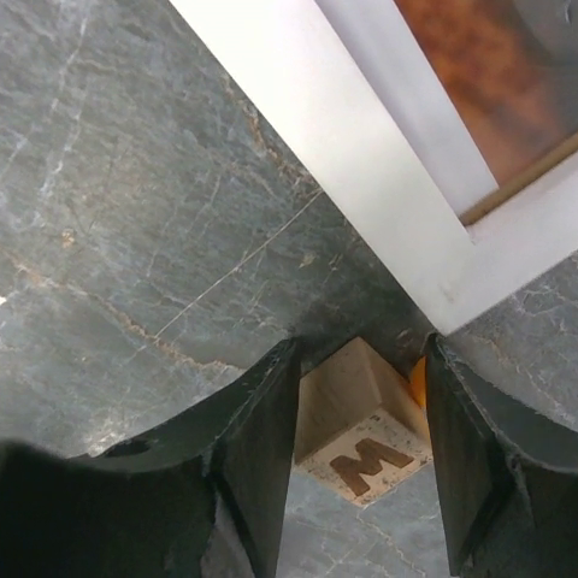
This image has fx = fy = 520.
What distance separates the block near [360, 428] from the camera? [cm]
13

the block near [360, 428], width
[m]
0.04

